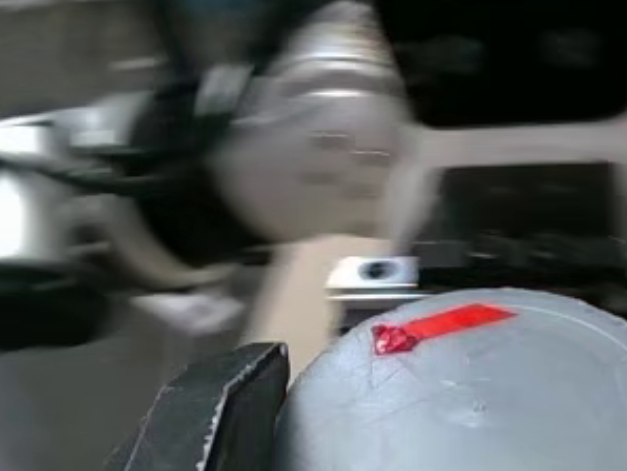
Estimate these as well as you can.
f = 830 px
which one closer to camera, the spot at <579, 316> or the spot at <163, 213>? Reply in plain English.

The spot at <579, 316> is closer to the camera.

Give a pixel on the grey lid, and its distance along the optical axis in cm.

<487, 446>, 8.3 centimeters

